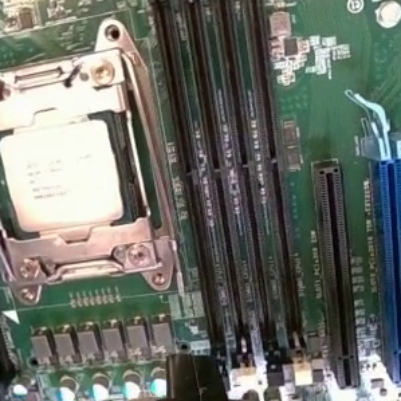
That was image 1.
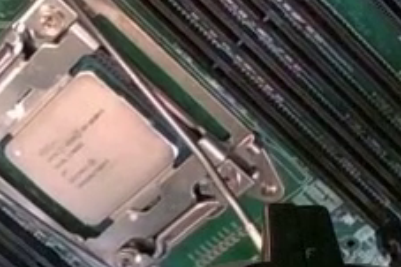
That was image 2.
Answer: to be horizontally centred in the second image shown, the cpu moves right.
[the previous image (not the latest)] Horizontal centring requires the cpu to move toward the right.
